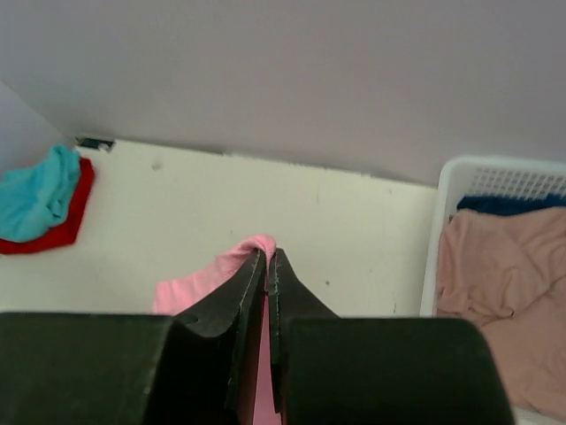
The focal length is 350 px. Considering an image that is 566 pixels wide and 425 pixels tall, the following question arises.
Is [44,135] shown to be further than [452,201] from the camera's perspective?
Yes

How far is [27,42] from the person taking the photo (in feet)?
2.009

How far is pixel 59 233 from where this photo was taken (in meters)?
0.705

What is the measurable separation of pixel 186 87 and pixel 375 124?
1.073 ft

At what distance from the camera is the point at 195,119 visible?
67.9 centimetres

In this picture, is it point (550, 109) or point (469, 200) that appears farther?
point (469, 200)

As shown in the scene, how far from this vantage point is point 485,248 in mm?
474

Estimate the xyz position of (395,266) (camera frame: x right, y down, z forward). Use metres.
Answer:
(0.184, 0.080, 0.564)

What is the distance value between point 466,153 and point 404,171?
0.368ft

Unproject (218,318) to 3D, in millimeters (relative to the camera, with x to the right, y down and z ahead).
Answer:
(-14, 22, 76)

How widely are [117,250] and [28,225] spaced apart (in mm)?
184

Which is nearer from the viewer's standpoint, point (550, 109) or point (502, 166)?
point (550, 109)

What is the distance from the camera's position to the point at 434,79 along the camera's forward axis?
431mm

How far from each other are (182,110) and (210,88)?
0.106m

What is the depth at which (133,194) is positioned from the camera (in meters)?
0.757

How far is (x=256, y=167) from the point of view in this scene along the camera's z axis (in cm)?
72.0

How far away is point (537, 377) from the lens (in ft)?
1.369

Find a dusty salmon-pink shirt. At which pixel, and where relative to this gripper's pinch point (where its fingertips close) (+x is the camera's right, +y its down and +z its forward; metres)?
(500, 266), offset (0.300, 0.049, 0.314)
